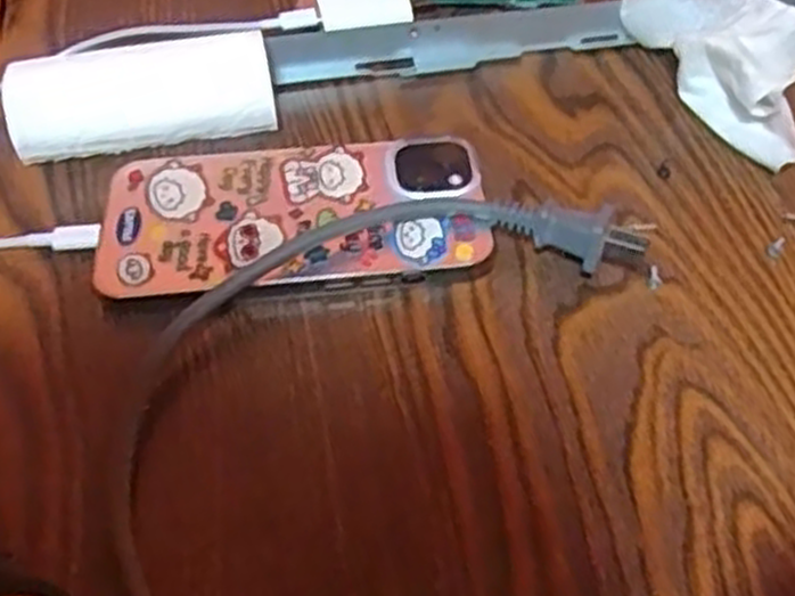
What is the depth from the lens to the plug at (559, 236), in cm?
34.3
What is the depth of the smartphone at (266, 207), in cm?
35.6
